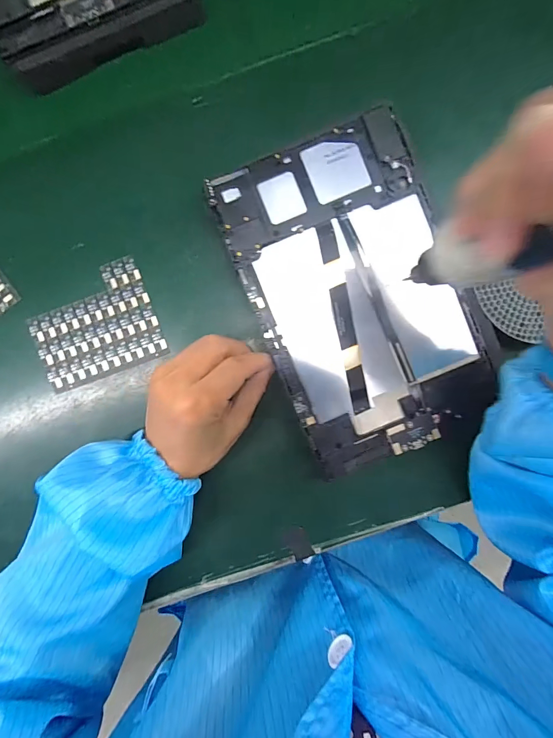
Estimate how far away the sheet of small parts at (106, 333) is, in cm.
27.5
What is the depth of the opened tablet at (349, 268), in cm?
25.3
